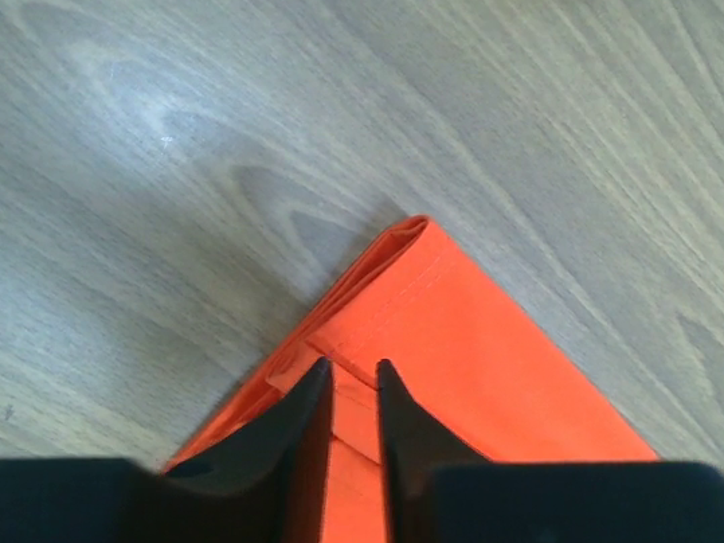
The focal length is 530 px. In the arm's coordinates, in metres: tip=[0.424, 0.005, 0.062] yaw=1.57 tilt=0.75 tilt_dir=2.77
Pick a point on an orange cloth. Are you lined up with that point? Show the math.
Orange cloth: pixel (414, 305)
Spot straight below the gripper: (325, 344)
Gap right in the image ≈ 0.031 m
Gap up in the image ≈ 0.012 m
Image right, in the arm's axes = (cos(yaw), sin(yaw)) = (cos(1.57), sin(1.57)) = (0.001, 1.000)
Image up, in the arm's axes = (-sin(yaw), cos(yaw)) = (-1.000, 0.001)
Move = gap right * image right + gap up * image up = 0.031 * (0.001, 1.000) + 0.012 * (-1.000, 0.001) = (-0.012, 0.031) m
Target = tip + move = (0.424, 0.005) + (-0.012, 0.031) = (0.412, 0.036) m
Length of the move = sqrt((-0.012)^2 + 0.031^2) = 0.033 m
Lined up (within 0.02 m)? 0.033 >= 0.02, so no
